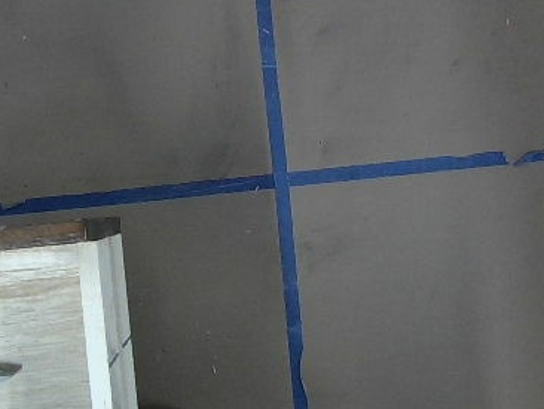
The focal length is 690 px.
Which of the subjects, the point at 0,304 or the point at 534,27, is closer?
the point at 0,304

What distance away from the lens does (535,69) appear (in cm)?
47.2

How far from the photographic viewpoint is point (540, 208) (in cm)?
48.2

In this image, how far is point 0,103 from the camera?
0.46m

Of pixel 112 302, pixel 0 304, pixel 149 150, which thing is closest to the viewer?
pixel 112 302

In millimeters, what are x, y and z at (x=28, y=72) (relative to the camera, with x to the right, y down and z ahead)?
(-162, -88, 455)

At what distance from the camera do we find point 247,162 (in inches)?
18.45

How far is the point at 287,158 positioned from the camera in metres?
0.47

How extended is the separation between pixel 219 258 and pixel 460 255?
166mm

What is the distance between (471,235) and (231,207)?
0.17 metres

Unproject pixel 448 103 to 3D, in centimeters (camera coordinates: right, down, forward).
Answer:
(11.9, -6.8, 47.2)

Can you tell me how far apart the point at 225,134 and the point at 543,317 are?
0.26 m

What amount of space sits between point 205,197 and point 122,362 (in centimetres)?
15.9

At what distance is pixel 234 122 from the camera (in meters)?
0.47

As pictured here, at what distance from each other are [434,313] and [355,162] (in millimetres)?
119

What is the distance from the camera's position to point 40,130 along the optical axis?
0.46 m

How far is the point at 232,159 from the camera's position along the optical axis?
0.47 meters

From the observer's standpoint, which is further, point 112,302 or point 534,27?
point 534,27

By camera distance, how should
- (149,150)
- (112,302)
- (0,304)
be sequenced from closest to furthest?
(112,302), (0,304), (149,150)

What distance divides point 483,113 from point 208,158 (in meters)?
0.19

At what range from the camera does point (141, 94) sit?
0.46 m

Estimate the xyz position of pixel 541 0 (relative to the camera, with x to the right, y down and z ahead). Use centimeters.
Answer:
(18.1, -13.7, 46.8)

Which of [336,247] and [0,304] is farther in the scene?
[336,247]
